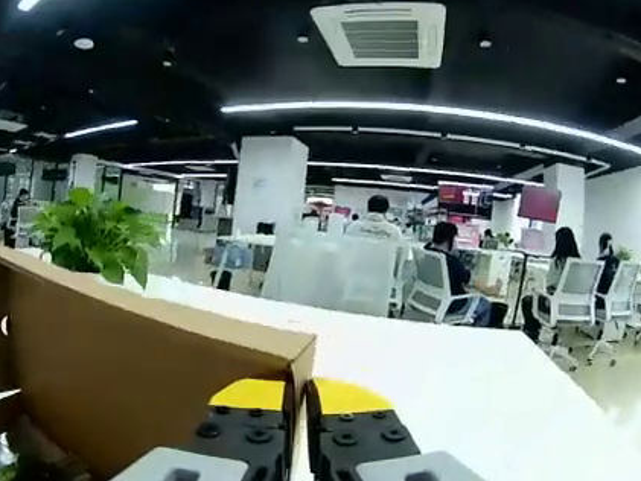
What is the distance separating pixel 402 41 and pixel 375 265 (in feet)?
6.580

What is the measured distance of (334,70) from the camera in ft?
9.713

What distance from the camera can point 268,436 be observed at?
66 mm

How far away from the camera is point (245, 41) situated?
8.088 feet

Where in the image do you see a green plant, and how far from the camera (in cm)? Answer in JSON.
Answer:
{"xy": [96, 232], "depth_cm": 58.4}

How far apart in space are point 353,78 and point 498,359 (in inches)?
123.36

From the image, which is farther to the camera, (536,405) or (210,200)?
(210,200)

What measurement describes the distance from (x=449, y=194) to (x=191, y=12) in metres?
3.054

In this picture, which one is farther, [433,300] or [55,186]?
[55,186]

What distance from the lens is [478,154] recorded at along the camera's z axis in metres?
4.786

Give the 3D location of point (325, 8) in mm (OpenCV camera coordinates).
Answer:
(74, -1609, 1803)

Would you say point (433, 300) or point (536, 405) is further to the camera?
point (433, 300)

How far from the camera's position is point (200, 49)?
254.1 centimetres

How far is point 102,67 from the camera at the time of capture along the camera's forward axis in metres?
2.601

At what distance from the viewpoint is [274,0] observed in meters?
1.895

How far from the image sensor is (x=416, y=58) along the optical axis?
93.23 inches

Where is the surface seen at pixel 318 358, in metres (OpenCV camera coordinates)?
(0.000, 0.255, 0.660)

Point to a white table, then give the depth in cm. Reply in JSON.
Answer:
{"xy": [494, 410], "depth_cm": 44.9}

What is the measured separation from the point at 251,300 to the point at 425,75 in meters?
2.870
